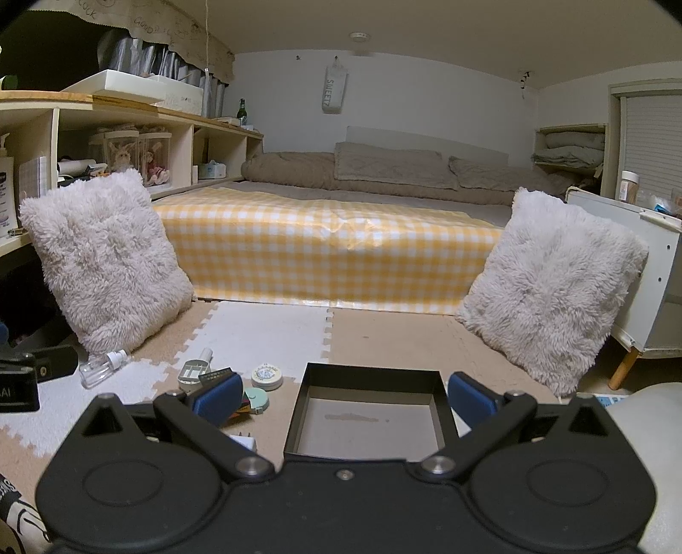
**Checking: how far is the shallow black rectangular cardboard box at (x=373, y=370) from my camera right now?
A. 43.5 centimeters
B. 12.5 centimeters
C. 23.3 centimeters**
A

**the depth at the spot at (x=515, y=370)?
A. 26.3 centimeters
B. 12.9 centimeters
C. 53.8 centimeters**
C

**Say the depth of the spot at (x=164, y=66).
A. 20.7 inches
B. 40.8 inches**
B

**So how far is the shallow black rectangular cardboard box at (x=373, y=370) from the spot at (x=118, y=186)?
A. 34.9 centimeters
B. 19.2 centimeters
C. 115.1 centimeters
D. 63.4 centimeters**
D

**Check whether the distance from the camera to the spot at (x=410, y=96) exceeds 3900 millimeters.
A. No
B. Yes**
A

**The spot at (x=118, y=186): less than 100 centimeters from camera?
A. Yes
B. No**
A

